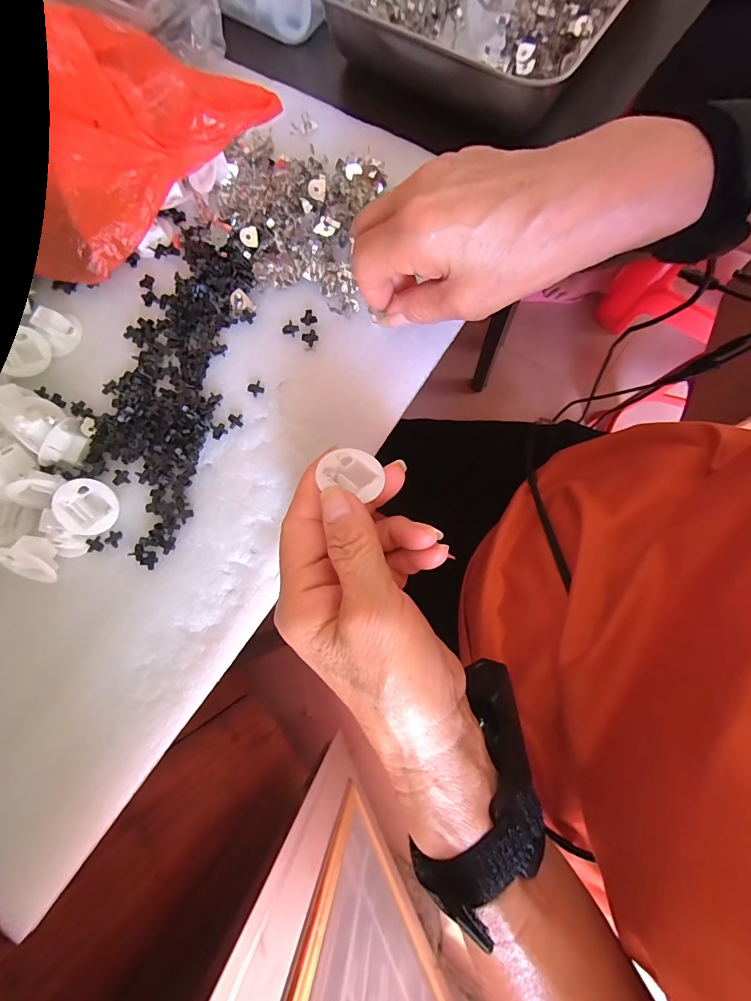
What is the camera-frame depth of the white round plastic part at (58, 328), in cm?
27.7
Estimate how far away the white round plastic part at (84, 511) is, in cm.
24.3
